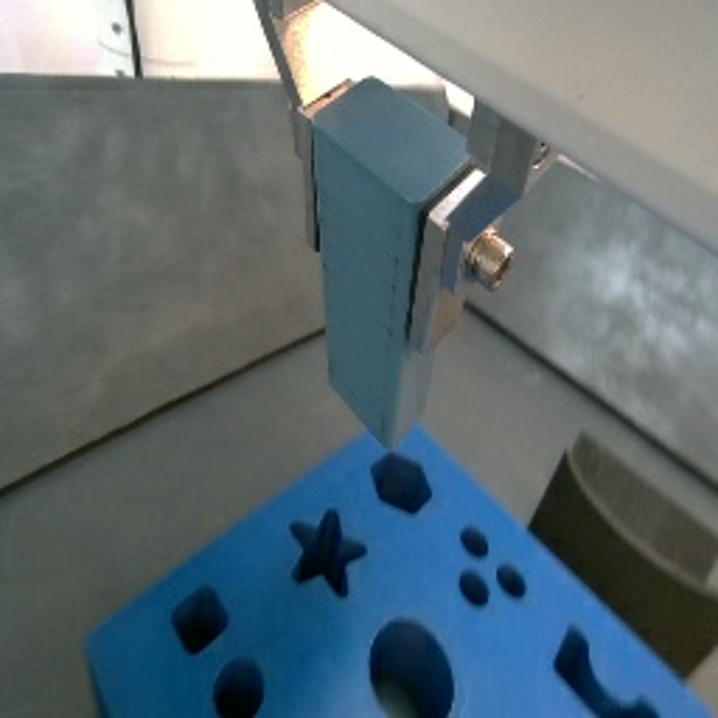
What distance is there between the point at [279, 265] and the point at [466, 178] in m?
0.350 m
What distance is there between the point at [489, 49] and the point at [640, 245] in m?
0.569 m
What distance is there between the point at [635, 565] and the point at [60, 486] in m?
0.395 m
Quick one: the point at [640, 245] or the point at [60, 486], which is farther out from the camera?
the point at [640, 245]
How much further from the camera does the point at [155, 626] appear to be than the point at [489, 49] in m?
0.131 m
